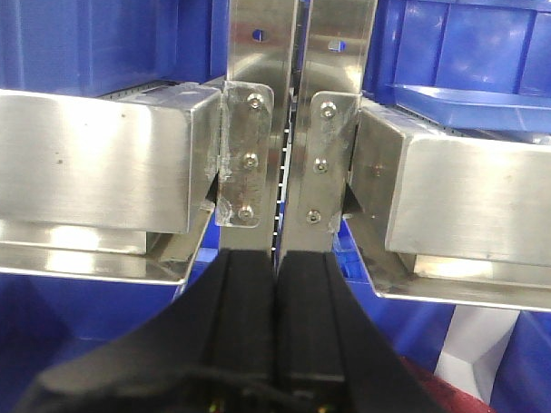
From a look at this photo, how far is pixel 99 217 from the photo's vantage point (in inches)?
8.89

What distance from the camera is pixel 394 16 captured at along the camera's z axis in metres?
0.682

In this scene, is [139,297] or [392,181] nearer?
[392,181]

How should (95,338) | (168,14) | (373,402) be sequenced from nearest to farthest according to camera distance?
(373,402)
(168,14)
(95,338)

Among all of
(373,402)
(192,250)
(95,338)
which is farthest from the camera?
(95,338)

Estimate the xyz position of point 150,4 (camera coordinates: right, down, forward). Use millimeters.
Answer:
(-152, -247, 534)

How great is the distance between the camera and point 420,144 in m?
0.224

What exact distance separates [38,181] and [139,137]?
0.056 metres

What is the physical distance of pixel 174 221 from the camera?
0.230 m

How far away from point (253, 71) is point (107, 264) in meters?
0.175

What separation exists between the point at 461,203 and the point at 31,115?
8.68 inches

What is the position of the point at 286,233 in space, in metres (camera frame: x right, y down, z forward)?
(0.010, 0.024, 0.394)

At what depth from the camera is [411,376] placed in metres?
0.072

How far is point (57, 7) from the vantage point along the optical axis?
0.328m

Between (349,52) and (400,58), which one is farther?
(400,58)

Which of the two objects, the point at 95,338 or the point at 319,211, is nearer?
the point at 319,211

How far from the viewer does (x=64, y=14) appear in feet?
1.114

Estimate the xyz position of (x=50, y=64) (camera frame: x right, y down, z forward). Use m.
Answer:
(-0.168, -0.106, 0.328)

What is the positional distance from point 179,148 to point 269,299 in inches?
5.60

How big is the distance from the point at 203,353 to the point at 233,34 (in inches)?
11.77

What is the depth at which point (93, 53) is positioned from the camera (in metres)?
0.400

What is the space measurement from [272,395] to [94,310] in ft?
2.863

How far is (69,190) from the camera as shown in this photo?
0.222 meters
